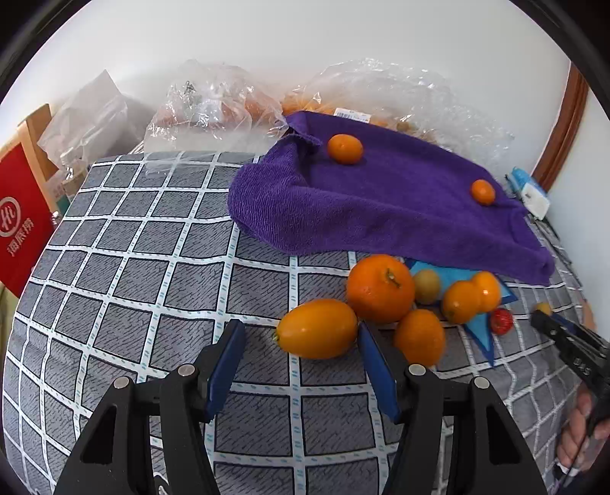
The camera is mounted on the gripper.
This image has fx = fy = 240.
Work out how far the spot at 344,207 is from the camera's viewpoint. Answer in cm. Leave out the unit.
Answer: 14.5
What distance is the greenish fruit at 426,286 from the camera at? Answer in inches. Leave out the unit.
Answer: 5.6
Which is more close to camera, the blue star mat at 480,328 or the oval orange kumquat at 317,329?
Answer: oval orange kumquat
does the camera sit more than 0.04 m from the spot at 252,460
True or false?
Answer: True
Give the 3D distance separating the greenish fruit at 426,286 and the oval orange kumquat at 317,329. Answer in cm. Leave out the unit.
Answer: 8.6
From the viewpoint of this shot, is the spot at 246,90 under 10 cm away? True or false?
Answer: False
